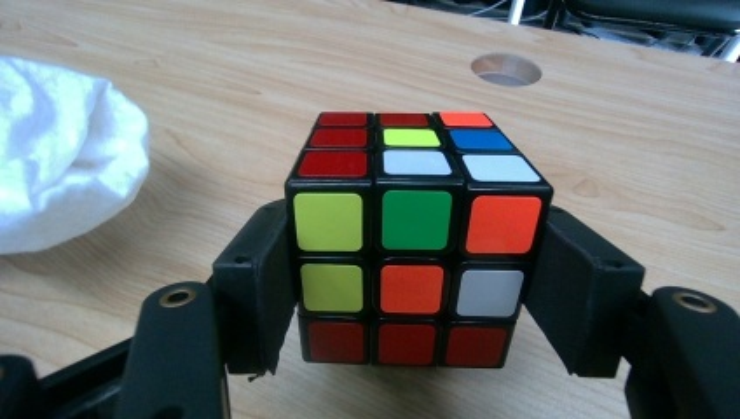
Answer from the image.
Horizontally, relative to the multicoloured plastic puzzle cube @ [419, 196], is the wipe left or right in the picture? left
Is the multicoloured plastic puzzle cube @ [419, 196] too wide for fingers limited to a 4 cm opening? yes
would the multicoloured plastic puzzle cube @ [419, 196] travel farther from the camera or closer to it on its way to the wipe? farther
